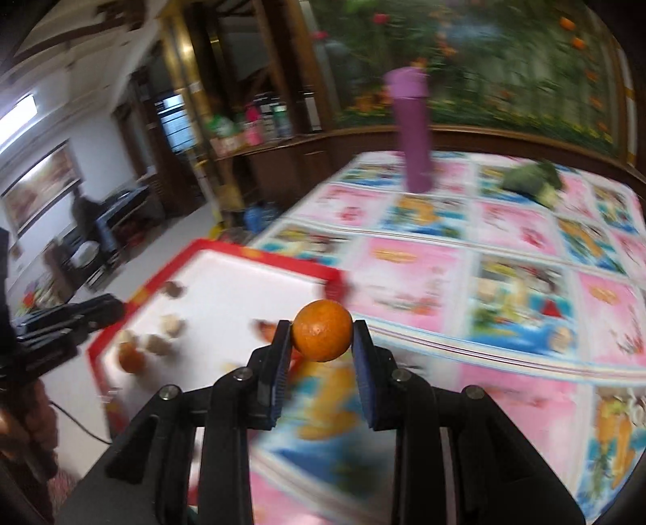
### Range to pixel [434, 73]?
~84.9 cm.

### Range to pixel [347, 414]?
~16.1 cm.

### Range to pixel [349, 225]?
~37.3 cm.

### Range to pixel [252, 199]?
~211.5 cm.

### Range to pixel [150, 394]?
~18.8 cm.

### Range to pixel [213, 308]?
~27.3 cm.

